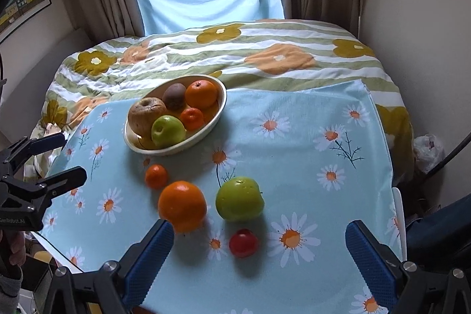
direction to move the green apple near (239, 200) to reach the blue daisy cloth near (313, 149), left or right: right
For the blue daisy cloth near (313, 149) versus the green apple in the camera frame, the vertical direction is up.
